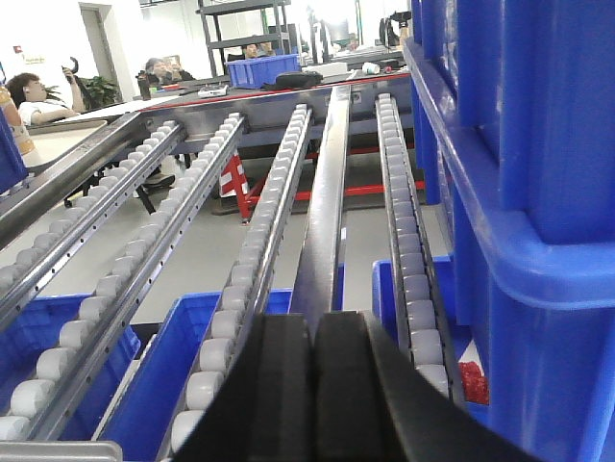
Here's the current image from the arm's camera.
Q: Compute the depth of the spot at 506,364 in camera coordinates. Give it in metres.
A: 0.234 metres
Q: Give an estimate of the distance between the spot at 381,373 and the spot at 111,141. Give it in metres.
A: 0.919 metres
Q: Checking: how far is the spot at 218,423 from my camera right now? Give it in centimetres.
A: 7.7 centimetres
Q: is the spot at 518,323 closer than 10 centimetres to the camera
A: no
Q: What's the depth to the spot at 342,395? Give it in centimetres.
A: 8.9 centimetres
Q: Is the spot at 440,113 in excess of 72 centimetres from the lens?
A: no
